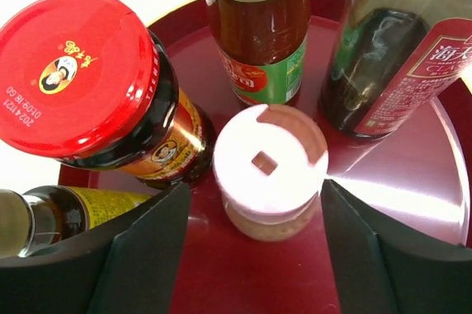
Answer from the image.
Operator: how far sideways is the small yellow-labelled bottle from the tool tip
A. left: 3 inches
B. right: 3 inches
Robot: A
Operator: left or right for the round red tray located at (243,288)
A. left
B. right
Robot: A
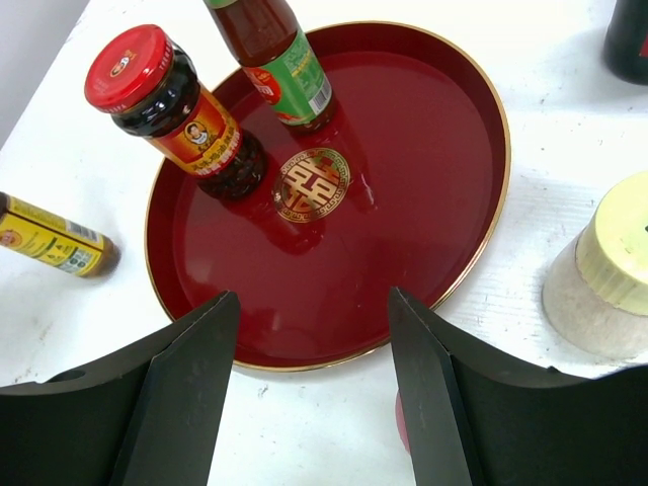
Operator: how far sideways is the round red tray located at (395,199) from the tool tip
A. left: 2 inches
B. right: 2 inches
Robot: B
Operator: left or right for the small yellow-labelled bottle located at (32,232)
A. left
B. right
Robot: A
